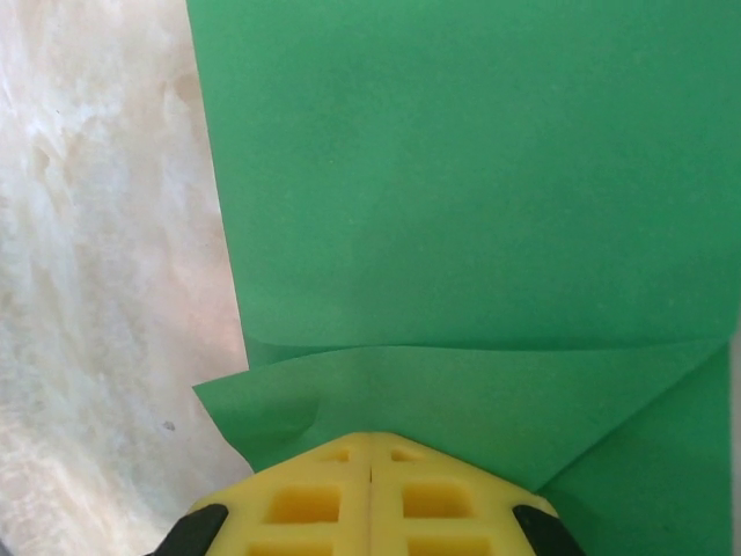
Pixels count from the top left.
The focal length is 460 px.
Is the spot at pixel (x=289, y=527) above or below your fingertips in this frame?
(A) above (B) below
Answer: (B) below
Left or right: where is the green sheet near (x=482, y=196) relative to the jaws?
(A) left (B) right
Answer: (B) right
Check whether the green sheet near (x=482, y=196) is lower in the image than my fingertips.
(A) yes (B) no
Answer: (B) no
